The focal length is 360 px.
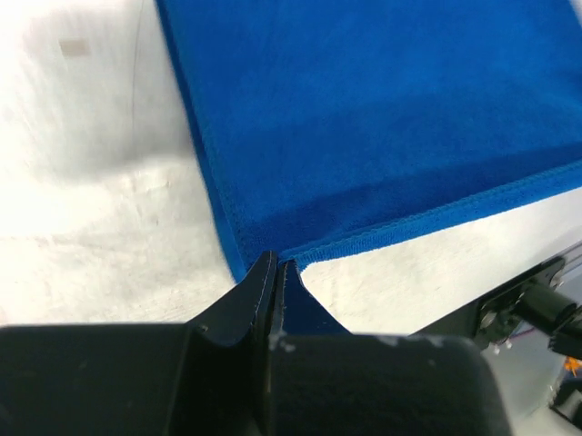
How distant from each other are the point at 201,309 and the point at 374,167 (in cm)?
16.5

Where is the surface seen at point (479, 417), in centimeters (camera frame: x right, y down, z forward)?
(1.5, 1.6, 2.8)

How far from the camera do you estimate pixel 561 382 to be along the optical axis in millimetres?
900

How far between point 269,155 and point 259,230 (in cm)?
4.4

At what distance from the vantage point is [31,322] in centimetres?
21.4

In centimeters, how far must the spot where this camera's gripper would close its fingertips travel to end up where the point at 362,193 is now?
6.5

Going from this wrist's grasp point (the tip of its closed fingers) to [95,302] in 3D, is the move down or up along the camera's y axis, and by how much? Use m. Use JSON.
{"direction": "down", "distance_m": 0.035}

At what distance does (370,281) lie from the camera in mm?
354

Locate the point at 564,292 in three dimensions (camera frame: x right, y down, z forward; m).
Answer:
(0.498, 0.127, 0.639)

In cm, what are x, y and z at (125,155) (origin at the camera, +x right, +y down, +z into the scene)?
(-9.2, -3.7, 20.0)

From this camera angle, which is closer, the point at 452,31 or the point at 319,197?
the point at 319,197

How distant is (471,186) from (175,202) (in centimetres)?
17.2

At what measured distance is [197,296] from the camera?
0.865 feet

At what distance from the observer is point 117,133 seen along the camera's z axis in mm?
194

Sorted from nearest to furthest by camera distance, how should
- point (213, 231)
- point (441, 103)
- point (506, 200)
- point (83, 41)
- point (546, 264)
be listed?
point (83, 41) → point (506, 200) → point (441, 103) → point (213, 231) → point (546, 264)

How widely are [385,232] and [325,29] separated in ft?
0.424

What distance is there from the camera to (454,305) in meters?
0.457

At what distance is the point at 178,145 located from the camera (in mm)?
212

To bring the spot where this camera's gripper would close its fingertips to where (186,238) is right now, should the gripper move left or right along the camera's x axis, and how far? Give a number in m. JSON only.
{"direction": "left", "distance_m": 0.064}

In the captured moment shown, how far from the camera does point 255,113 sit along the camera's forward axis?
7.79 inches

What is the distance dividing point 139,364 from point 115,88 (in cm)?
19.1

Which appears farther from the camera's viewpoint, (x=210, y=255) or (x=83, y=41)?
(x=210, y=255)

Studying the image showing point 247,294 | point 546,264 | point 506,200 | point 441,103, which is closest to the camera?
point 247,294

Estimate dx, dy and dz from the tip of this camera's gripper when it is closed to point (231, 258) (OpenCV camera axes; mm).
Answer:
(-37, 10, 114)

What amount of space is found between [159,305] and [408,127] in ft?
0.664

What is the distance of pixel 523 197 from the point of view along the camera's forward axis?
198 mm

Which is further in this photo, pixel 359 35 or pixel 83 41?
pixel 359 35
